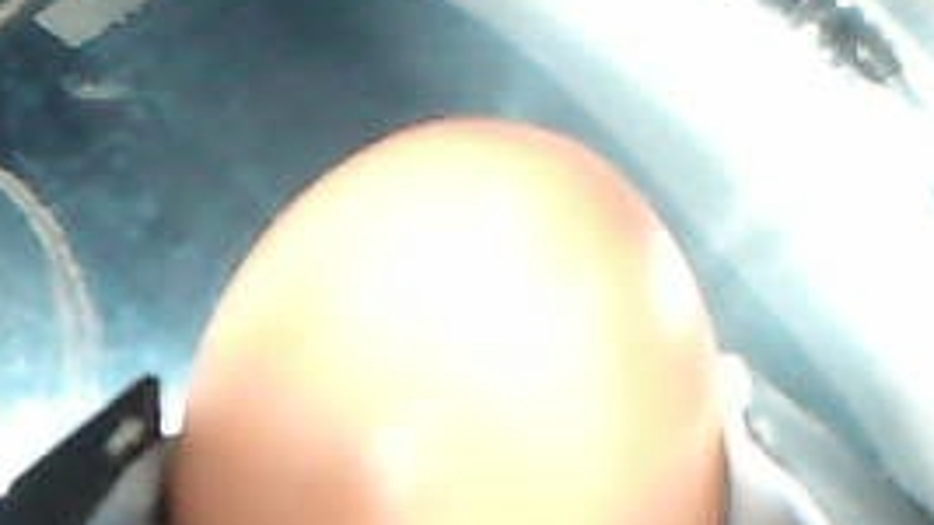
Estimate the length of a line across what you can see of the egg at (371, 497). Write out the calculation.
Actual size ≈ 4.2 cm
Endpoints: (169, 497), (722, 497)
Size in the image = 722 - 169 = 553 px
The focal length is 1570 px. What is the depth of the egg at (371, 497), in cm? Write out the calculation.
Depth = focal length * actual size / size in the image = 1570 * 4.2 / 553 = 11.9 cm
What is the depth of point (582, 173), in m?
0.127
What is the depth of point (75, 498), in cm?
11.1
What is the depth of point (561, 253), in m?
0.117
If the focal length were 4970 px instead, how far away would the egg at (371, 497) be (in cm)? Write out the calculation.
Depth = focal length * actual size / size in the image = 4970 * 4.2 / 553 = 37.7 cm
